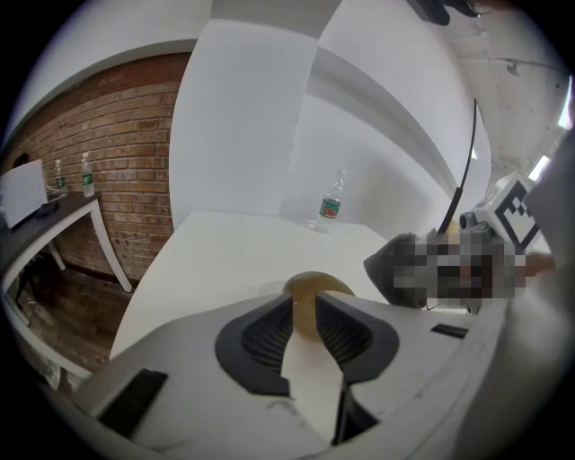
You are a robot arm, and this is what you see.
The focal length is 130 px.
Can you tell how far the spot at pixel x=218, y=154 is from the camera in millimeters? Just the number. 357
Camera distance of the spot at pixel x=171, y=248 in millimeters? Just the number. 233
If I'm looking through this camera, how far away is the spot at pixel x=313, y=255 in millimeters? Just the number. 346
